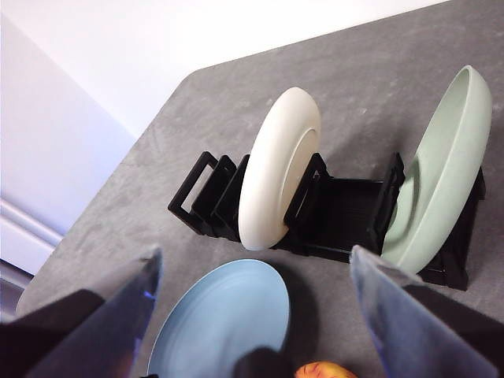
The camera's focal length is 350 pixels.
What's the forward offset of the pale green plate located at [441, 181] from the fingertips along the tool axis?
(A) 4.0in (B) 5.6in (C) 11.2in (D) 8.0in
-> A
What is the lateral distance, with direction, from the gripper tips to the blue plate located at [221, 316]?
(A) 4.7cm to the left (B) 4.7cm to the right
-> A
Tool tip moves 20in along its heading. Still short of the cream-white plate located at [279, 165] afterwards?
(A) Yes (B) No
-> B
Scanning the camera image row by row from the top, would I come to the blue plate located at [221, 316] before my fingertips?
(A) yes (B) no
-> B
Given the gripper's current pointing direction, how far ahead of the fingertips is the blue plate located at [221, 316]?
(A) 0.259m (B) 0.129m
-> A
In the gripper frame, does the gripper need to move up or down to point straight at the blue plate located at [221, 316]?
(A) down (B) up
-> A
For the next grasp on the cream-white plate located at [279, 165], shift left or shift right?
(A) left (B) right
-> B
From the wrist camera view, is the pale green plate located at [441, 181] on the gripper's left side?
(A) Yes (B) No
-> B
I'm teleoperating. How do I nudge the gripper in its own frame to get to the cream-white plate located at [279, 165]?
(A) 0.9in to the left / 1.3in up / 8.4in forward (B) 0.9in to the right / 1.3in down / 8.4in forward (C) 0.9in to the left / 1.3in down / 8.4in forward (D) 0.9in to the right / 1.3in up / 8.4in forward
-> B
